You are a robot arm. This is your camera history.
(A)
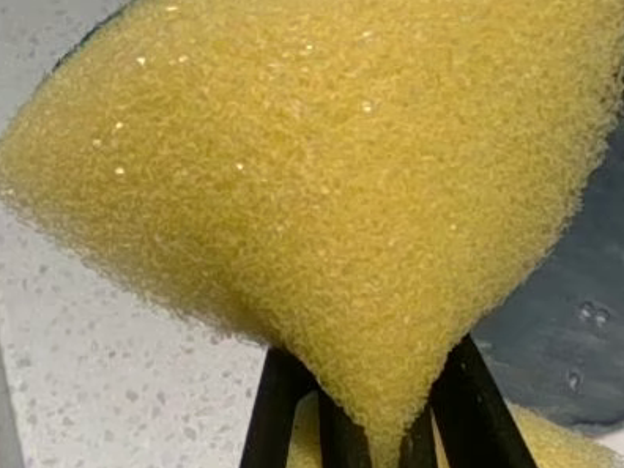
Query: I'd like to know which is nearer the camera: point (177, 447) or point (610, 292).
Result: Point (177, 447)
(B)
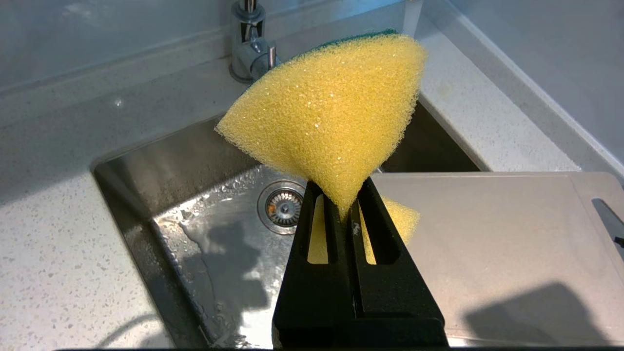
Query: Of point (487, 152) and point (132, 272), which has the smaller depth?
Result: Point (132, 272)
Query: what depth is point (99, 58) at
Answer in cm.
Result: Around 39.7 cm
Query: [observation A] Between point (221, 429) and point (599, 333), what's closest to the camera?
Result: Point (221, 429)
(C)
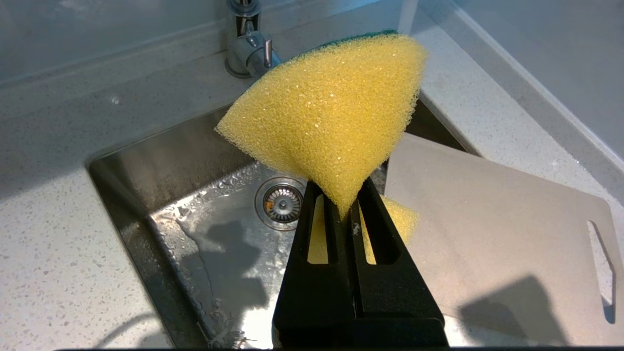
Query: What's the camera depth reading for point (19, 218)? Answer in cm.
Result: Around 34.0 cm
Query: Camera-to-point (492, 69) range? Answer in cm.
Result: Around 52.3 cm
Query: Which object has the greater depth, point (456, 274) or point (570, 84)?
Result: Point (570, 84)
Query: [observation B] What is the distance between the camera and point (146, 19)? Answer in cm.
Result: Around 39.2 cm
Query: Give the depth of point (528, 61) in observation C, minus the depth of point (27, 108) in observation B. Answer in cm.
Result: 10.0 cm
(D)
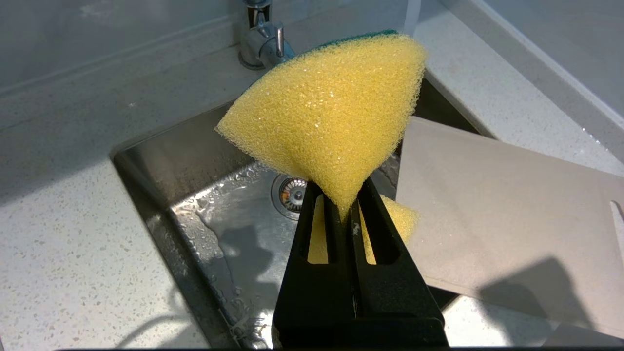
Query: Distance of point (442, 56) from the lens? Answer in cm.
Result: Around 51.6 cm
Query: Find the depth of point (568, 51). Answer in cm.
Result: Around 45.9 cm
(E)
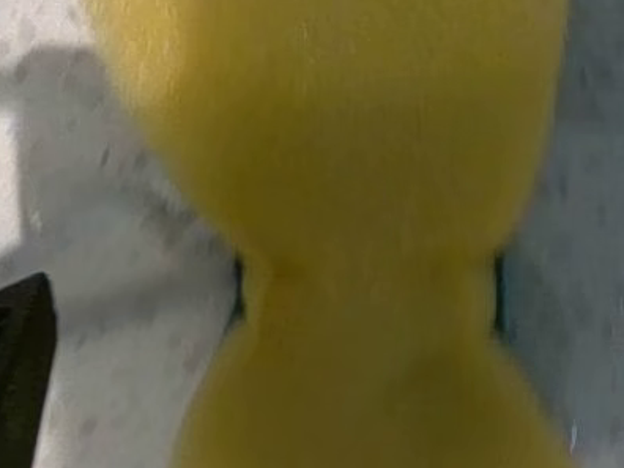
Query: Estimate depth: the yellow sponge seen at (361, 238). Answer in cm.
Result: Around 13.9 cm
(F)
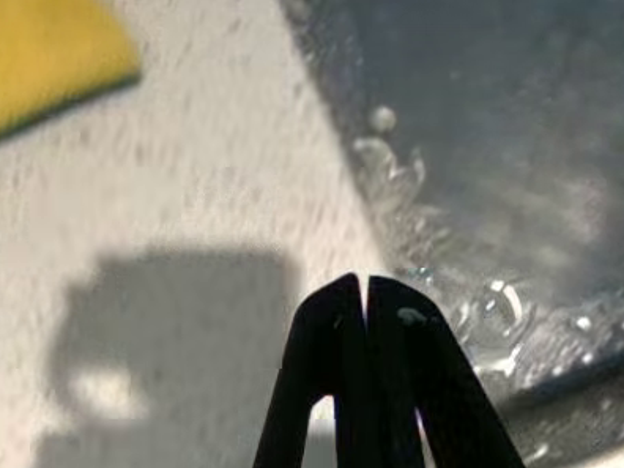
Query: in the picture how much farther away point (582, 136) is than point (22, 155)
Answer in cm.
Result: Around 19.1 cm
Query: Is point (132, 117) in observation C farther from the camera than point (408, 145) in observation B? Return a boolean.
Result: False
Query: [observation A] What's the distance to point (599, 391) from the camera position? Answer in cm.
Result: Around 53.1 cm
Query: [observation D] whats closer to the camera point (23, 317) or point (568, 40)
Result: Point (23, 317)
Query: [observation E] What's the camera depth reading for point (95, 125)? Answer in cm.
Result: Around 16.3 cm
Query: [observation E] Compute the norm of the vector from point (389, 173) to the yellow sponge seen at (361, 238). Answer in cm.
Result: Around 1.0 cm
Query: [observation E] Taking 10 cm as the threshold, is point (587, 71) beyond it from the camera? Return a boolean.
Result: True
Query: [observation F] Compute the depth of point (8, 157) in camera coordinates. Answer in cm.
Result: Around 33.3 cm
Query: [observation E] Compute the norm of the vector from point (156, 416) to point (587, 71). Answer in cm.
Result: Around 8.9 cm
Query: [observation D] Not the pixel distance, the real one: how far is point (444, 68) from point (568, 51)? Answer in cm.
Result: Around 17.0 cm
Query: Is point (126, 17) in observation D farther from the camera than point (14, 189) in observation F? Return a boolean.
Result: True
